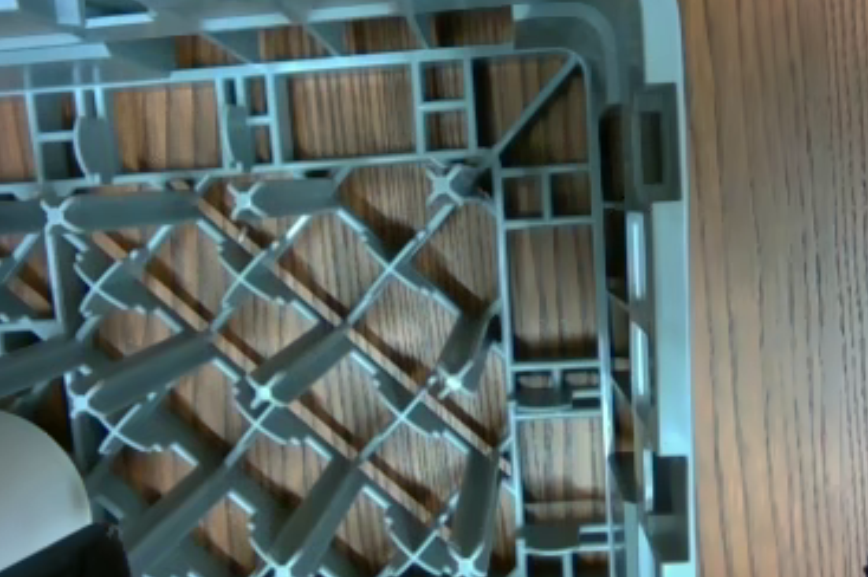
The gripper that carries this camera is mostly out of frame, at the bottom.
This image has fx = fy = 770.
Alignment to the grey dish rack at (53, 39), two components please: lateral and vertical. Give it in mm.
Answer: 134 mm to the left, 44 mm up.
Estimate the distance between the camera and the grey dish rack at (53, 39). Give it in mm.
Answer: 229 mm.
